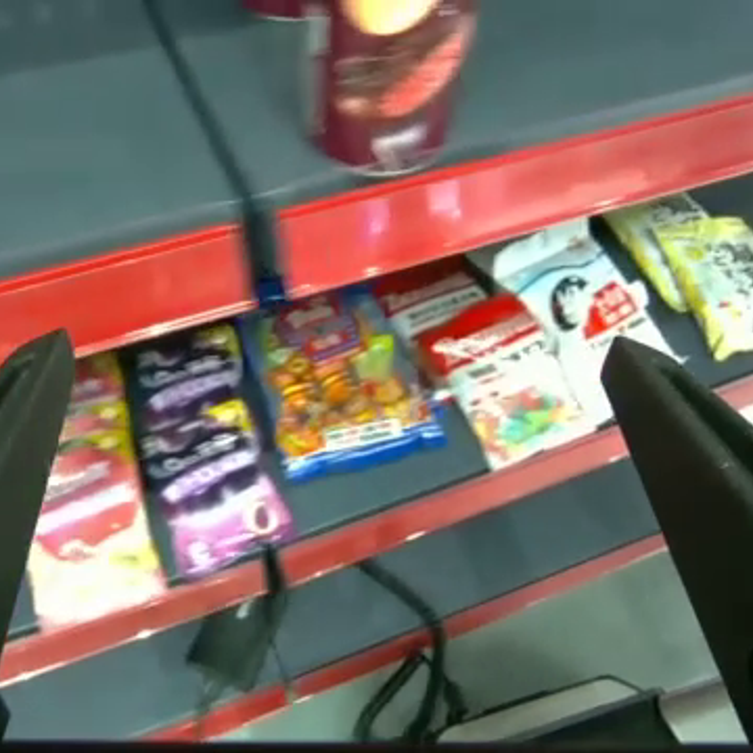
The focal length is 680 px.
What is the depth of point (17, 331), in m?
0.281
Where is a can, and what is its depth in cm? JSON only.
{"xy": [388, 44], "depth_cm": 25.6}
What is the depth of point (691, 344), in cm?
76.4
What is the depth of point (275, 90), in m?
0.339
